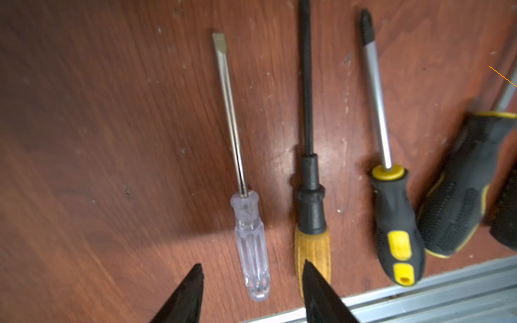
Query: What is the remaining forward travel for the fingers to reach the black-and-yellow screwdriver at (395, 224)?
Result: 2 cm
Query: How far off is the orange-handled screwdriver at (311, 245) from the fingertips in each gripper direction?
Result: Right 3 cm / up 0 cm / forward 1 cm
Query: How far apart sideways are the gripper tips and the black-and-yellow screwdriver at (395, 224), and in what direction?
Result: Right 8 cm
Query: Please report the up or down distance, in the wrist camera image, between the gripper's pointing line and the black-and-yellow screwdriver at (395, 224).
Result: Up 1 cm
